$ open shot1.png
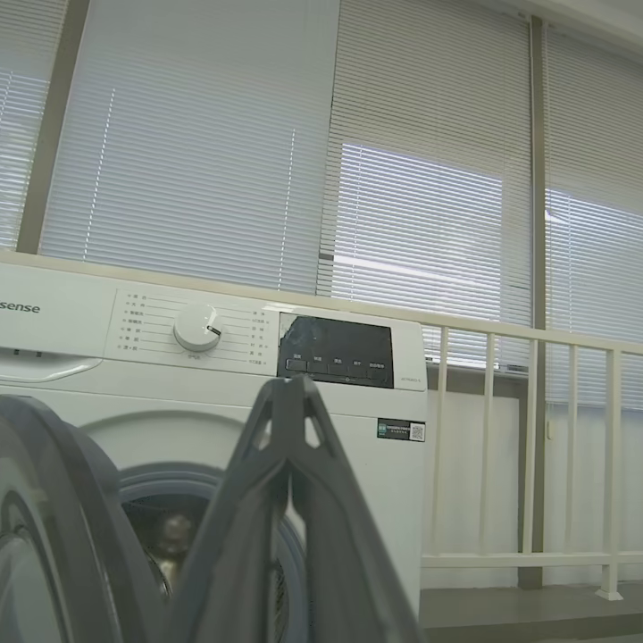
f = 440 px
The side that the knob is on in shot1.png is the left.
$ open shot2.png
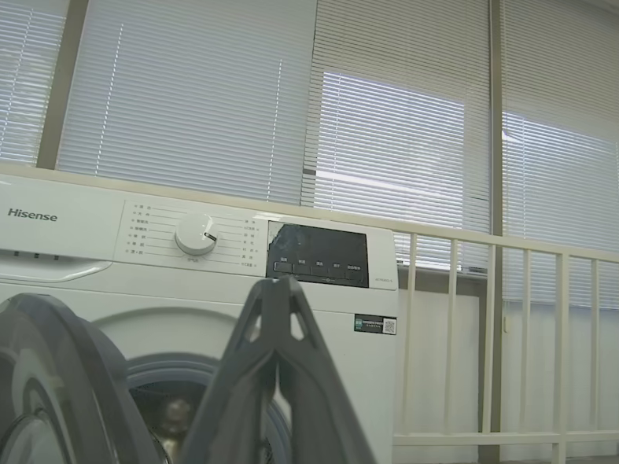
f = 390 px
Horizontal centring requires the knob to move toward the right.
